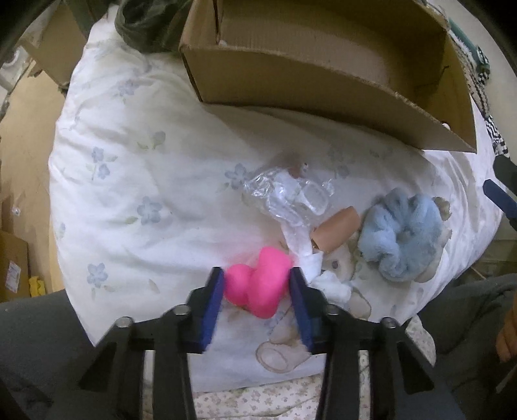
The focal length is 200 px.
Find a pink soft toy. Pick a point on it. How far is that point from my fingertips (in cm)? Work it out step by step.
Where the fingertips would meet: pixel (256, 271), depth ~ 13.1 cm
Pink soft toy: pixel (257, 289), depth ~ 10.9 cm
Ahead = object depth - fingertip depth = 10.9 - 13.1 = -2.2 cm
Right of the fingertips ~ 0.1 cm
Down from the fingertips ~ 0.5 cm
Straight-line distance = sqrt(ahead**2 + right**2 + down**2) = sqrt((-2.2)**2 + 0.1**2 + 0.5**2) = 2.3 cm
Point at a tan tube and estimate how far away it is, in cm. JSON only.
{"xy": [334, 231], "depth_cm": 14.8}
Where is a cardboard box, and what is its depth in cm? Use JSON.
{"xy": [356, 72], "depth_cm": 16.2}
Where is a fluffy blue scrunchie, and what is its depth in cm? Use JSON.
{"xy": [401, 232], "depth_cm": 14.2}
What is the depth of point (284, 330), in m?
0.143
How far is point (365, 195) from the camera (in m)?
0.167
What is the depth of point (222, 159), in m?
0.146
